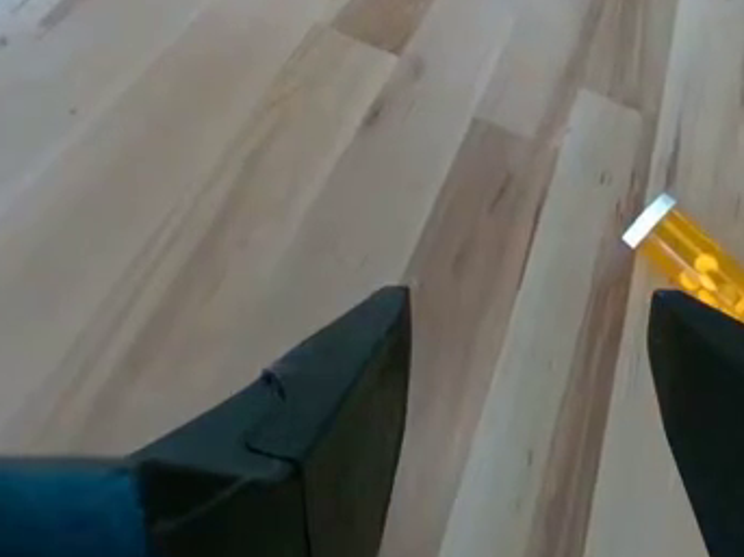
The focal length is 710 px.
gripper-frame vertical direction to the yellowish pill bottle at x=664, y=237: down
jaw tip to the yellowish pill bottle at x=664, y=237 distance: 201mm
